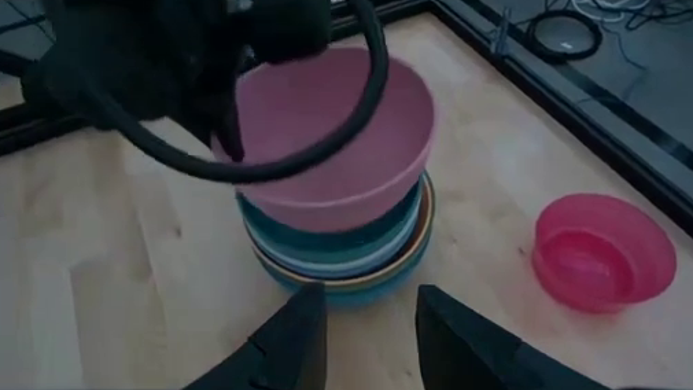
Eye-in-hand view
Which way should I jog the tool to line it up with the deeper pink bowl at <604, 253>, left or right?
right
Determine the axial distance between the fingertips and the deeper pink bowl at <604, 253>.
314 mm
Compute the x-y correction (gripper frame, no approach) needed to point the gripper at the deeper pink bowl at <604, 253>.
271 mm to the right; 124 mm down
